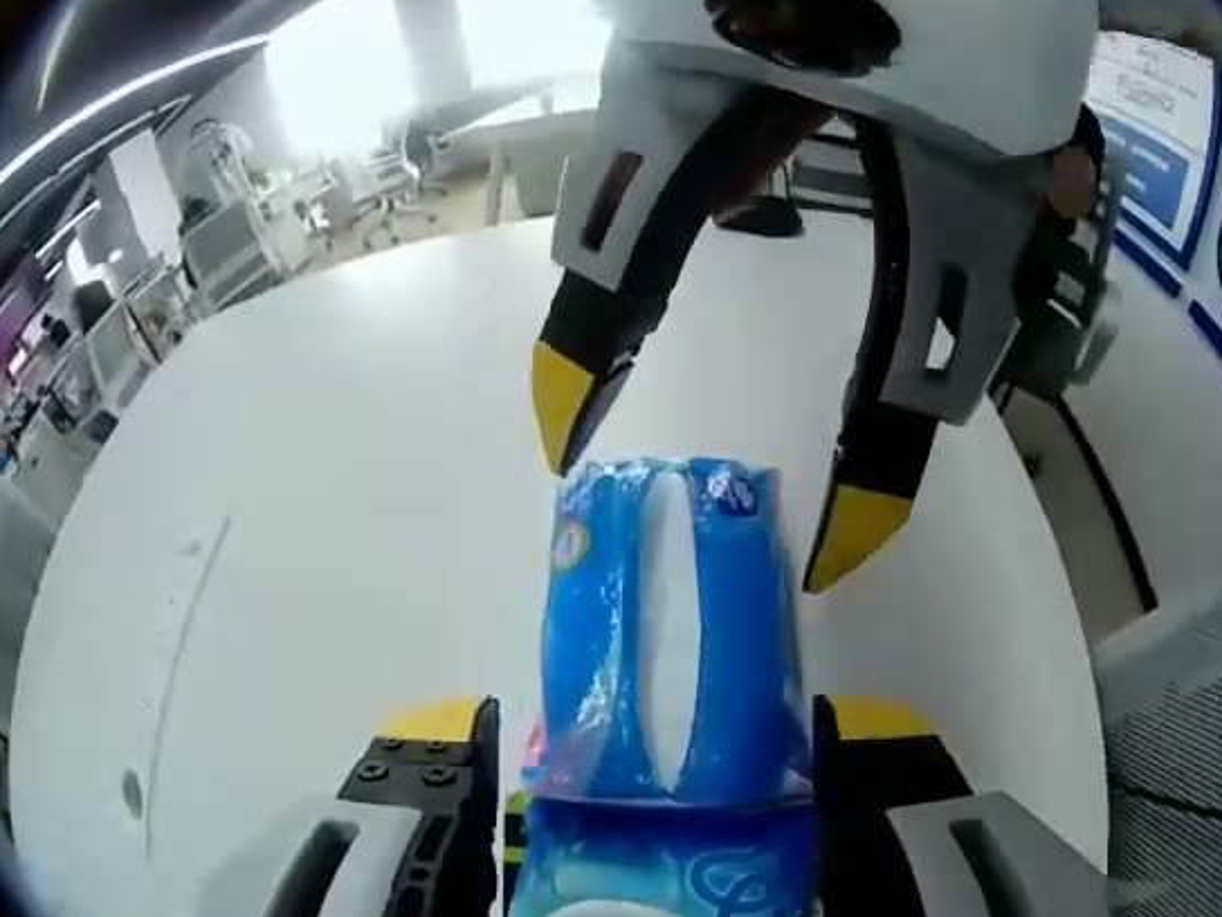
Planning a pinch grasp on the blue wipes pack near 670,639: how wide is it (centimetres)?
8.1 cm
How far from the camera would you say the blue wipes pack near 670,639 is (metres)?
0.136 m
